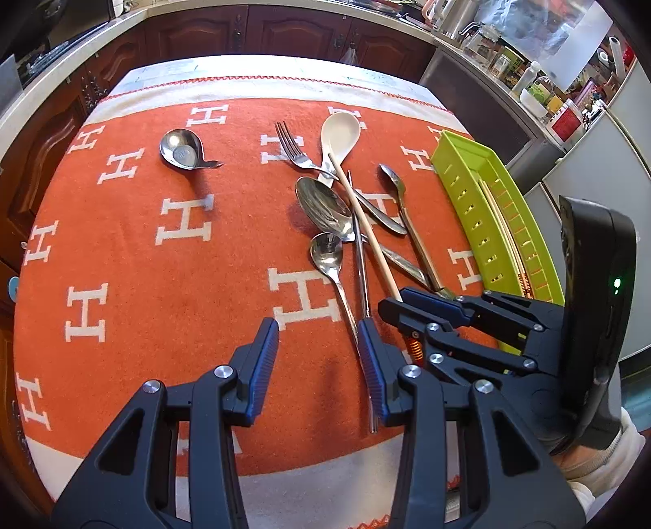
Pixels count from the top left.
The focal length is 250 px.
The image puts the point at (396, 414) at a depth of 2.5 inches.
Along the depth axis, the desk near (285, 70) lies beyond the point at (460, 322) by 7.5 inches.
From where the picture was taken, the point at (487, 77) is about 20.2 inches away.
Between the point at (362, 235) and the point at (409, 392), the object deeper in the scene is the point at (362, 235).
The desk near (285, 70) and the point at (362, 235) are 13.3 inches apart.
